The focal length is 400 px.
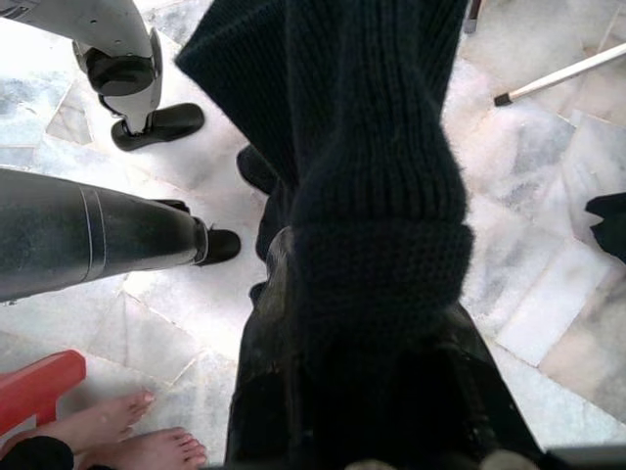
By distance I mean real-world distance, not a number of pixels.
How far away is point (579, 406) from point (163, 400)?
86.2cm

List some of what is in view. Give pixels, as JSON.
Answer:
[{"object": "garment", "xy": [373, 186]}]

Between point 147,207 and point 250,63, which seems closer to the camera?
point 250,63

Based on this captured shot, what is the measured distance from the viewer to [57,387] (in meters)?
0.68

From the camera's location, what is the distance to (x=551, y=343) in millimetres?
844

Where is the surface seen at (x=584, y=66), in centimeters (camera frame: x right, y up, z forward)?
(51.9, 31.1, 76.0)

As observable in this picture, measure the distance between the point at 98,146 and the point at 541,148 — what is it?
944mm

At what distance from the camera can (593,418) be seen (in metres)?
0.84

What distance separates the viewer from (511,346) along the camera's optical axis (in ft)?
2.75

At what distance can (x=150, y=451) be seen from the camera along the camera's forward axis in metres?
0.68

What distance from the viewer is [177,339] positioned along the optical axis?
2.502 feet

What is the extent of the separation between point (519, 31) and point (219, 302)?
89.7 cm

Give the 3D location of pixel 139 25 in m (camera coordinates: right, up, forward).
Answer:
(-0.190, 0.216, 0.420)

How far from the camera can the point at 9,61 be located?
30.54 inches

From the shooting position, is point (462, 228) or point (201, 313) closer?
point (462, 228)

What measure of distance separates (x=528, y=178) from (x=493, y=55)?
0.29m

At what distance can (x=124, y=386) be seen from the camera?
74.7cm

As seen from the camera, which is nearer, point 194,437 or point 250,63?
point 250,63
